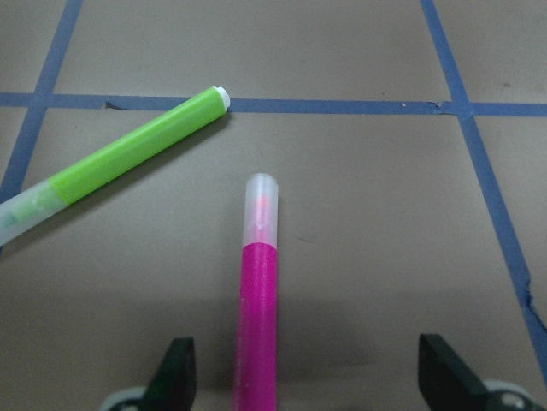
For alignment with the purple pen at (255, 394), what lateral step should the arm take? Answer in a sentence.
For the fingers to line up with the purple pen at (255, 394), the hand should shift 1.9 centimeters left.
